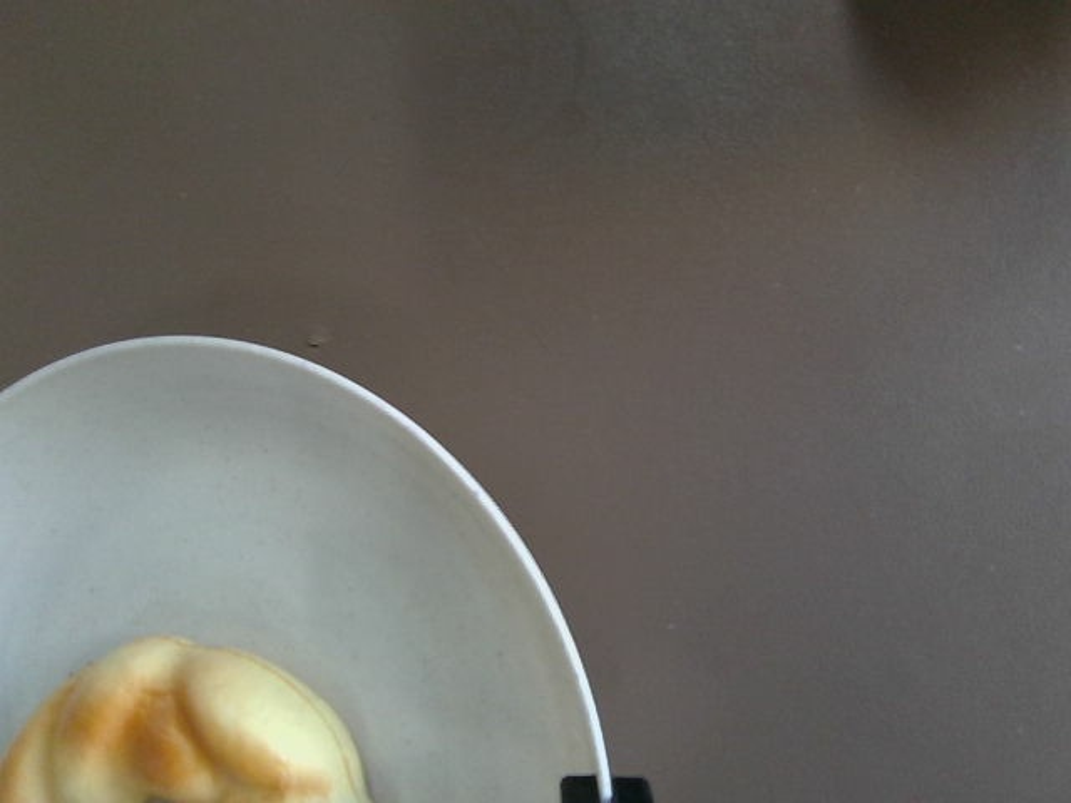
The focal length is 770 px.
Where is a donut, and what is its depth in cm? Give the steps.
Position in the image: (176, 720)
Opposite edges: (30, 720), (338, 720)
Size in pixels = 338 - 30 = 308 px
True size ≈ 7.6 cm
Depth = focal length · true size / size in pixels = 770 · 7.6 / 308 = 19.0 cm
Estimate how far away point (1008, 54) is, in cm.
19.7
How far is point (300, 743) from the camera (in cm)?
18.4
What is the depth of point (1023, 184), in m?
0.194
